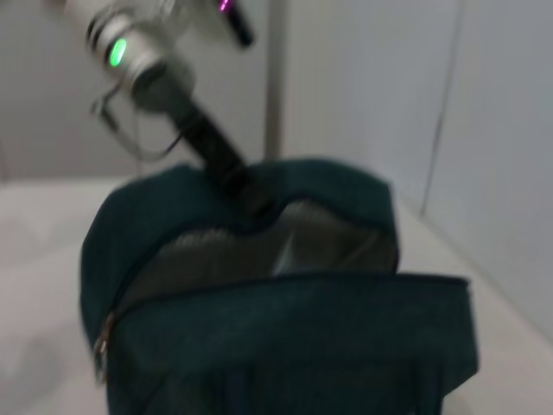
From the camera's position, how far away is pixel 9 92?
1.33 meters

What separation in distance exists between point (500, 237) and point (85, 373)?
491 mm

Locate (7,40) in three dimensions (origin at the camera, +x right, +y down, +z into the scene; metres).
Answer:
(-0.669, -0.411, 1.284)

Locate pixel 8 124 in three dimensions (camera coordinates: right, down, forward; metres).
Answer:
(-0.709, -0.218, 1.368)

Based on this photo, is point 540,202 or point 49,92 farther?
point 49,92

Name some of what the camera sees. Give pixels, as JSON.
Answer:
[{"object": "bag", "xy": [276, 337]}]

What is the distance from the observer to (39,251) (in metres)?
0.62

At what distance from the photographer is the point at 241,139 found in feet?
4.87

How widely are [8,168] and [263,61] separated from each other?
2.435 feet

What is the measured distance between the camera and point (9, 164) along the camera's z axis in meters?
1.41

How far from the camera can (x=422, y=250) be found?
0.73 m

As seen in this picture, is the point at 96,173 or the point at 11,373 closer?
the point at 11,373

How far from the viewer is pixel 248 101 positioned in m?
1.43

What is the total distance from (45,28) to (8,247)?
87.8 cm

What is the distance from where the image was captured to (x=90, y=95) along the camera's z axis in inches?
55.58

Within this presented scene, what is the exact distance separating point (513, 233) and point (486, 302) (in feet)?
0.29

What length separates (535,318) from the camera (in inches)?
23.68

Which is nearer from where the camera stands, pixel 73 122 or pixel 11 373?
pixel 11 373
